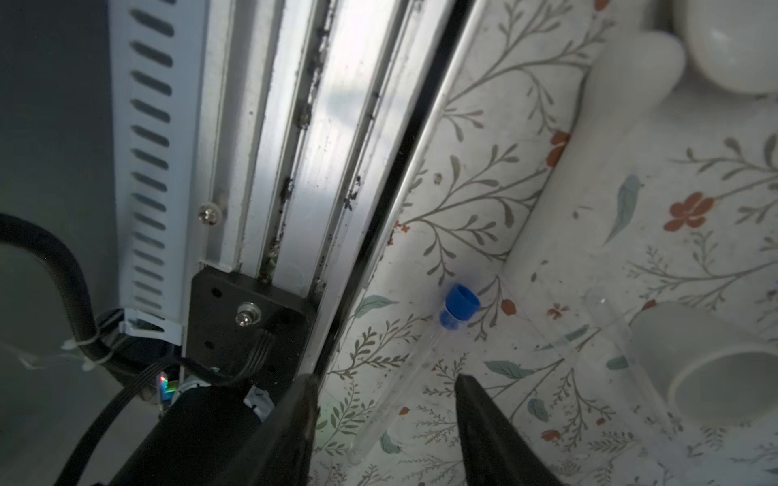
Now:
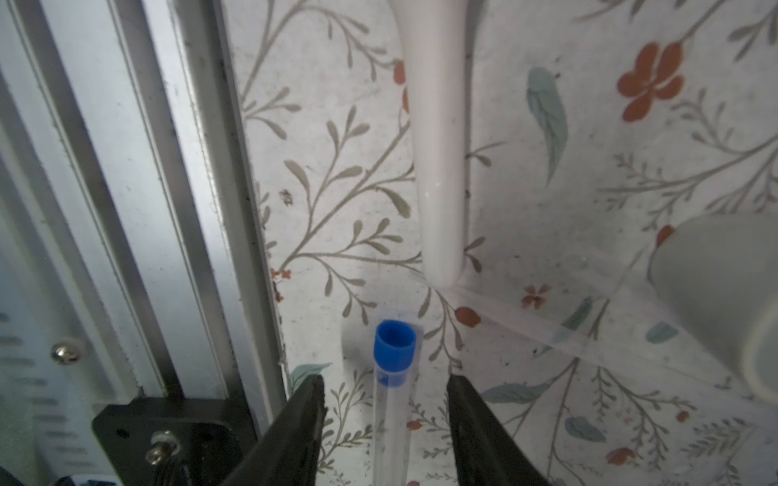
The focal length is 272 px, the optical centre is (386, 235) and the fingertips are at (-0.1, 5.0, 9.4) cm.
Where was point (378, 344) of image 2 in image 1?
[455, 297]
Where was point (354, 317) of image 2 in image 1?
[434, 277]
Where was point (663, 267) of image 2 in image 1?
[643, 323]
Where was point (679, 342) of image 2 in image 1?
[623, 373]
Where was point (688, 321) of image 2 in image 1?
[644, 358]
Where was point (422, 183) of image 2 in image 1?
[540, 213]
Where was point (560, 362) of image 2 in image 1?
[548, 360]
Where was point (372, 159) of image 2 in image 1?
[508, 181]
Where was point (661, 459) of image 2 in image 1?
[574, 445]
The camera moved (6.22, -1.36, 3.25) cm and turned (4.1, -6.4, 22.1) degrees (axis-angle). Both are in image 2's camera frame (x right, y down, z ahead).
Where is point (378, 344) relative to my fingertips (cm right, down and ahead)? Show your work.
In image 1: (455, 297)
Lens distortion: small
Corrected for the turn = (455, 297) rotated by (-4.1, 6.4, -22.1) degrees = (513, 282)
Shift in x = 513 − 378 = 135 px
Pixels from centre = 513 − 386 = 127 px
Depth = (focal length × move right − pixels from centre × move ahead) / shift = (272 × 6.22 − 127 × 3.25) / 135 = (1691.84 − 412.75) / 135 = 1279.09 / 135 = 9.5 cm
Right of the camera ≈ -0.3 cm
Down from the camera ≈ 3.6 cm
Offset = (right, down, depth) − fingertips = (-0.3, 3.6, 9.5) − (-0.1, 5.0, 9.4) = (-0.2, -1.4, 0.1) cm
Would closing now pinch that exact spot? maybe
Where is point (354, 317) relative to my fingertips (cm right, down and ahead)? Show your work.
In image 1: (434, 277)
Lens distortion: small
Corrected for the turn = (434, 277) rotated by (-4.1, 6.4, -22.1) degrees = (483, 270)
Shift in x = 483 − 354 = 129 px
Pixels from centre = 483 − 386 = 97 px
Depth = (focal length × move right − pixels from centre × move ahead) / shift = (272 × 6.22 − 97 × 3.25) / 129 = (1691.84 − 315.25) / 129 = 1376.59 / 129 = 10.7 cm
Right of the camera ≈ -1.2 cm
Down from the camera ≈ 3.0 cm
Offset = (right, down, depth) − fingertips = (-1.2, 3.0, 10.7) − (-0.1, 5.0, 9.4) = (-1.1, -2.0, 1.3) cm
Would closing now pinch that exact spot? no
